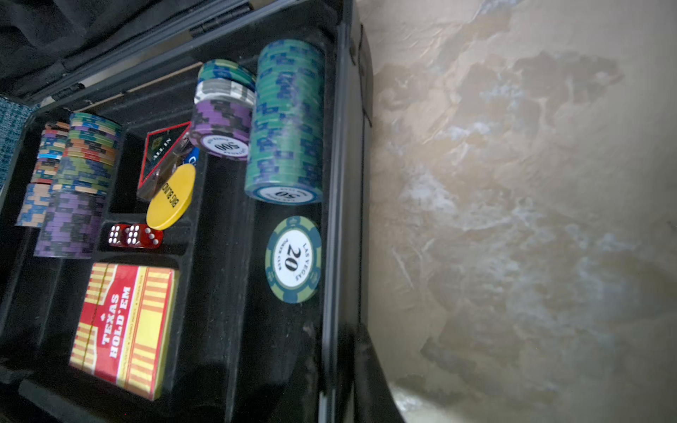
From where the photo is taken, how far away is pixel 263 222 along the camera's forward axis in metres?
0.140

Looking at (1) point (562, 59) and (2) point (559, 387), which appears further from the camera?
(1) point (562, 59)

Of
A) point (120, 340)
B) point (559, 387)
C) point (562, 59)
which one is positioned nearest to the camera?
point (559, 387)

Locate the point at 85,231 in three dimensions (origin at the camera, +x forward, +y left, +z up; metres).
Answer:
(0.190, 0.200, -0.016)

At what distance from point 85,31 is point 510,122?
0.857 feet

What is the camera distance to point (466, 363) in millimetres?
105

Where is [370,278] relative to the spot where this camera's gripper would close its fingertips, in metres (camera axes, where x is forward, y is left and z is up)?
(0.033, -0.019, 0.016)

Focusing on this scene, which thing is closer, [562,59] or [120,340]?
[562,59]

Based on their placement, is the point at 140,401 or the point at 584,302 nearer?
the point at 584,302

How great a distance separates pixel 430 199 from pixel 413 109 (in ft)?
0.167

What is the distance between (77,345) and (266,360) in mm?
138

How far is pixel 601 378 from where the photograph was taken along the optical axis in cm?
8.9

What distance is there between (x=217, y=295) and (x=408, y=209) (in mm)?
122

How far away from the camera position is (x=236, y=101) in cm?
13.4

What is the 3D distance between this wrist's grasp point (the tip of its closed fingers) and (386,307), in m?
0.038

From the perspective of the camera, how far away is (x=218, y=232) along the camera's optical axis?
0.151 metres

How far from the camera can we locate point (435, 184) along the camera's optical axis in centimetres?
12.4

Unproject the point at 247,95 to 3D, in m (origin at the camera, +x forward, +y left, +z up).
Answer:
(0.137, 0.050, 0.062)

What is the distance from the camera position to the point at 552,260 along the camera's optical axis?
3.92 inches

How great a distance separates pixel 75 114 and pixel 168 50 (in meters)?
0.128

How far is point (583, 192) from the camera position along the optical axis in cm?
10.0

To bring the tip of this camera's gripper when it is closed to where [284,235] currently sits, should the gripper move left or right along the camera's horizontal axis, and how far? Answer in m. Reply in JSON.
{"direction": "left", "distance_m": 0.027}

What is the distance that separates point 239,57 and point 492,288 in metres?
0.182

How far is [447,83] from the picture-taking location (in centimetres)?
13.1

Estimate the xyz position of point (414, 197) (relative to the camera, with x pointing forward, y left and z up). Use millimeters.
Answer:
(127, -43, 6)

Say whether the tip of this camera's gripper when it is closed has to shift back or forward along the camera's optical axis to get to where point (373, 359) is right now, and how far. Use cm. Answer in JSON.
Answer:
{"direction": "back", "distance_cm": 1.8}

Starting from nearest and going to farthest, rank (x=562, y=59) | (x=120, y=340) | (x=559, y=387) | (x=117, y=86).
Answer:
1. (x=559, y=387)
2. (x=562, y=59)
3. (x=120, y=340)
4. (x=117, y=86)
